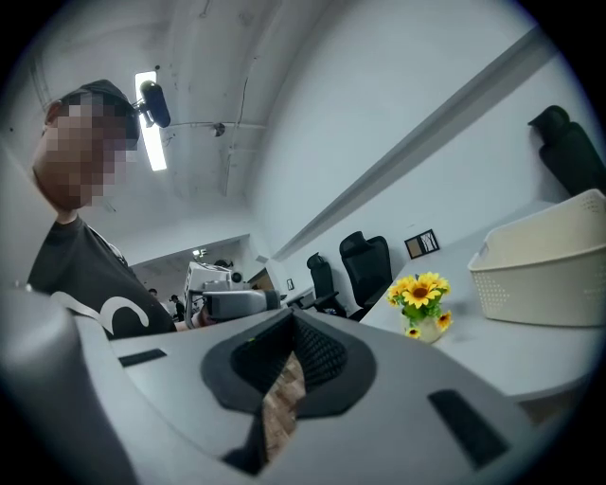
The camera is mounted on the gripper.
Q1. Estimate the camera's range to the flowers at (419, 296).
A) 2.74 metres
B) 0.58 metres
C) 1.26 metres
D) 0.26 metres
A1. D)

Q2. Which sits closer to the camera, the surface at (380, 242) or the surface at (286, 228), in this frame?
A) the surface at (380, 242)
B) the surface at (286, 228)
A2. A)

Q3. What depth would a depth sensor at the camera report for the surface at (415, 179)?
A) 0.18 metres
B) 0.29 metres
C) 0.76 metres
D) 0.47 metres
A3. C)

Q4. Quick one: depth of the surface at (235, 232)?
A) 3.83 metres
B) 2.56 metres
A4. B)

Q5. The surface at (288, 253) — depth?
A) 2.33 metres
B) 4.87 metres
C) 10.18 metres
A5. A)

Q6. How distant is the flowers at (419, 296) from the surface at (415, 179)?
A) 0.89 metres
B) 1.50 metres
A6. A)

Q7. Camera-to-surface at (240, 130) range?
A) 1.54 metres
B) 3.25 metres
A7. A)

Q8. Distance from the surface at (276, 227) to the surface at (235, 232)?
A) 1.54 metres
B) 0.93 metres
A8. B)

